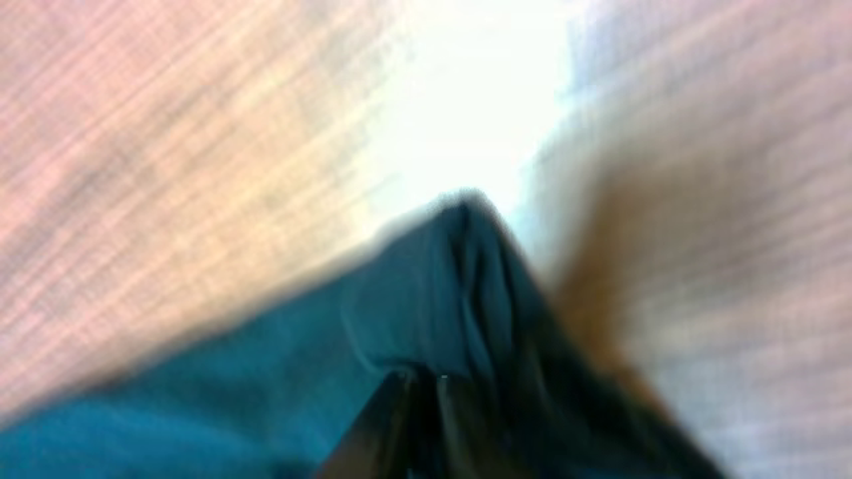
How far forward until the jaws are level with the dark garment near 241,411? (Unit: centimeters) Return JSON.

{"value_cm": 3.2}

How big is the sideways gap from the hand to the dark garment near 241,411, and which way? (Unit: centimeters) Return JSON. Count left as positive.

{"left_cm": 5.9}

